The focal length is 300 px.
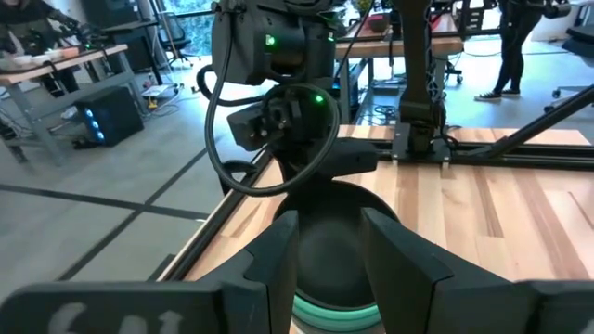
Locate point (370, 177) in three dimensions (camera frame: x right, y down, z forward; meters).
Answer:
(0.157, 0.016, 0.667)

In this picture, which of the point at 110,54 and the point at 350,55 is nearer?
the point at 350,55

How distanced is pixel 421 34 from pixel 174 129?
337.9cm

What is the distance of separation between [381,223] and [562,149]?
30.26 inches

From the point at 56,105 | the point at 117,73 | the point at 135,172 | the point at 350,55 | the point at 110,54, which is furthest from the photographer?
the point at 117,73

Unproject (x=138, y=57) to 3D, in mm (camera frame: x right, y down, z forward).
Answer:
(-2398, -1682, 4430)

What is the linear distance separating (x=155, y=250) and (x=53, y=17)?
2.86m

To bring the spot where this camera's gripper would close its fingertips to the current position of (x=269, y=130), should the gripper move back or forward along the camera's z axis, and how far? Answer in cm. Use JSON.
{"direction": "forward", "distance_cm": 17.8}

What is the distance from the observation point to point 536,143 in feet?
2.23

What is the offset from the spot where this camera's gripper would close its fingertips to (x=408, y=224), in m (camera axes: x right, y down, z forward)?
(0.183, 0.078, 0.424)

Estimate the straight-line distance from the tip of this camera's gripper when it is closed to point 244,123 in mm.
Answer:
190

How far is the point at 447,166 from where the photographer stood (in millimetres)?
660

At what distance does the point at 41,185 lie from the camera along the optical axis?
2.70 m

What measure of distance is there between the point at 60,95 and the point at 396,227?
162.38 inches

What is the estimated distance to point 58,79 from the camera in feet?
9.89

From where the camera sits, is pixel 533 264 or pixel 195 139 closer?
pixel 533 264

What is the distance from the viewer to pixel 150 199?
2281 mm

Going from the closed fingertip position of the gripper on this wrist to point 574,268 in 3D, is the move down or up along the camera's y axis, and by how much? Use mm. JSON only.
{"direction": "down", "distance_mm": 120}

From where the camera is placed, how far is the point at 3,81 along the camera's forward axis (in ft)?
7.96

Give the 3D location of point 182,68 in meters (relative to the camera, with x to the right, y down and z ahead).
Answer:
(-2.149, -1.863, 5.461)

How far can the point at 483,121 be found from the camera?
260.3cm

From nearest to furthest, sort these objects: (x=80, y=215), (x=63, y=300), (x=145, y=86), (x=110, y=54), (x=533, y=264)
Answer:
1. (x=63, y=300)
2. (x=533, y=264)
3. (x=80, y=215)
4. (x=110, y=54)
5. (x=145, y=86)

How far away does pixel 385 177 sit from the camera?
2.168 ft

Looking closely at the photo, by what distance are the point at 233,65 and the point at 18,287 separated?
7.298 ft

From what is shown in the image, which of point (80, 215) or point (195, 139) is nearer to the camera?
point (80, 215)

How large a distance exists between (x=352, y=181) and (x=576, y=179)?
43.1 cm

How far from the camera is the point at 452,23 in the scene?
2.05 meters
